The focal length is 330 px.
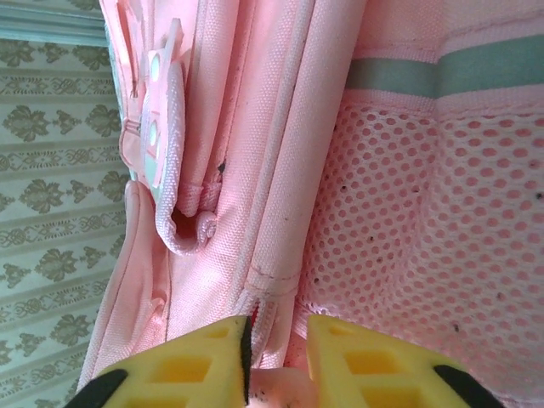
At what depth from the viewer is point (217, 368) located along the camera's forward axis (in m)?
0.064

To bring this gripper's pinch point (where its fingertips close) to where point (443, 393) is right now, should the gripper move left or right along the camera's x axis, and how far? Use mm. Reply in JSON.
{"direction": "right", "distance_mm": 27}

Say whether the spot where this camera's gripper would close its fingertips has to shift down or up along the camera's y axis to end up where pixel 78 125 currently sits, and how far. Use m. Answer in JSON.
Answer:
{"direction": "up", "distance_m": 0.197}

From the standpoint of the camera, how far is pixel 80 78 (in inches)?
26.63

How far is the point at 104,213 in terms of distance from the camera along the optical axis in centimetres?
71.1

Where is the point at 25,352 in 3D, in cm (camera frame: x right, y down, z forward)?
(-48.5, 28.9, 63.9)

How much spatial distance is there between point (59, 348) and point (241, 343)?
0.784 meters

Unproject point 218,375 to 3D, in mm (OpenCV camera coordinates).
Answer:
(-10, 32, 61)

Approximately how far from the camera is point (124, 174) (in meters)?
0.731

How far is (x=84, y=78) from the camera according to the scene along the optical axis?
26.82 inches

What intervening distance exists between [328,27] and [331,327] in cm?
7.2

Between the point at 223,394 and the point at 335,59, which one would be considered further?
the point at 335,59

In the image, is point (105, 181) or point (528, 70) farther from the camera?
point (105, 181)

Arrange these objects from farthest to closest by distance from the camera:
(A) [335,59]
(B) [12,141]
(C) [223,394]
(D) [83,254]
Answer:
1. (D) [83,254]
2. (B) [12,141]
3. (A) [335,59]
4. (C) [223,394]

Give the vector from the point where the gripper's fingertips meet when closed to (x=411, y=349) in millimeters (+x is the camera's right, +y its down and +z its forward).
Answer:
(27, -5, -25)

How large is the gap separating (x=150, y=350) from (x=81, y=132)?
73.9cm

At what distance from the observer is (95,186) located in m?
0.700

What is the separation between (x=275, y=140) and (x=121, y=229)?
2.398ft

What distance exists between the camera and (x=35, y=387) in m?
0.650

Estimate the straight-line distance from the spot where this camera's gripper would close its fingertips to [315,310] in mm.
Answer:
12

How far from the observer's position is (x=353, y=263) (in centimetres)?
9.3

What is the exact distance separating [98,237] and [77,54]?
0.380 meters

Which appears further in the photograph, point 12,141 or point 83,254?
point 83,254

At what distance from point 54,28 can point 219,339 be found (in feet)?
2.561

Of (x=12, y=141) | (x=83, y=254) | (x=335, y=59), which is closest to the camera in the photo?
(x=335, y=59)

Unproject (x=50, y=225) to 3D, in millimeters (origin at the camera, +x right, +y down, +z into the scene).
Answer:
(-447, 44, 656)

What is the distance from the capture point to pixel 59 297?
668mm
